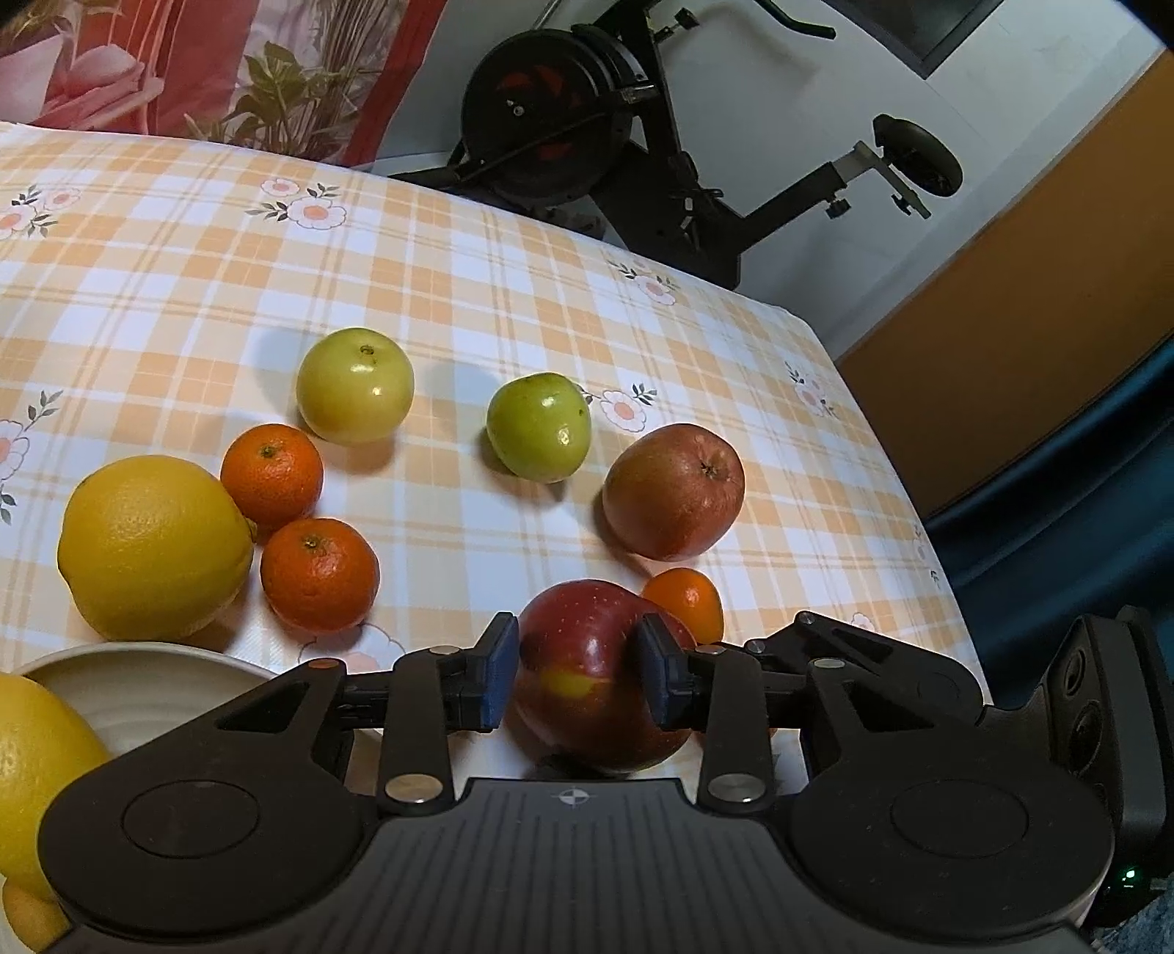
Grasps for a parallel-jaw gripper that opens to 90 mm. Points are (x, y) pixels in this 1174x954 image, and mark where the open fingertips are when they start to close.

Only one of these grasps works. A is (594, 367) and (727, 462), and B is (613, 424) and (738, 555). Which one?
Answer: B

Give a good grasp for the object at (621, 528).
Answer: [[611, 434], [721, 566]]

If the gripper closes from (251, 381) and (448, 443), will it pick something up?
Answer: Yes

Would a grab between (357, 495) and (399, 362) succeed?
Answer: Yes

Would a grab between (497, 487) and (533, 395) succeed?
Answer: Yes

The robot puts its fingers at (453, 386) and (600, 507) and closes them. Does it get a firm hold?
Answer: No

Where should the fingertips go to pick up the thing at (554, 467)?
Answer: [[490, 387], [548, 514]]

